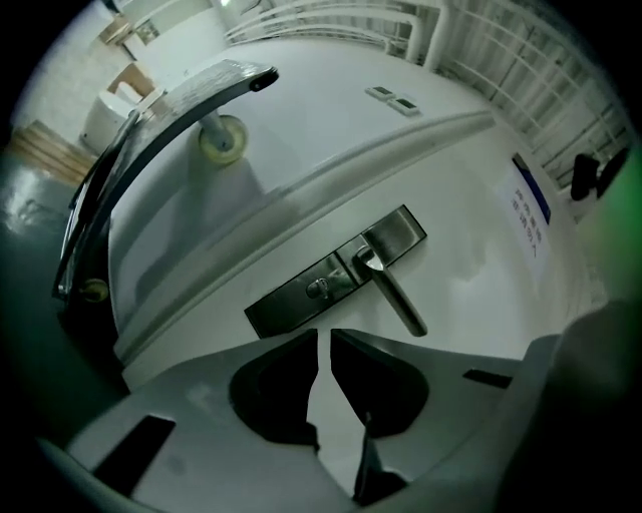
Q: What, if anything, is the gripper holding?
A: Nothing
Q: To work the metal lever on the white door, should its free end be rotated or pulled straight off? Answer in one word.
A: Rotated
Q: Calculate the distance from the lock plate near (336, 273) to the spot near (319, 290). [cm]
A: ~3.6 cm
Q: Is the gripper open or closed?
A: Nearly closed, with a narrow gap
Q: Which is at less depth: the point at (210, 182) or the lock plate near (336, 273)?
A: Pretty sure it's the lock plate near (336, 273).
Q: nearer the camera? the spot near (319, 290) or the lever handle near (394, 294)
A: The lever handle.
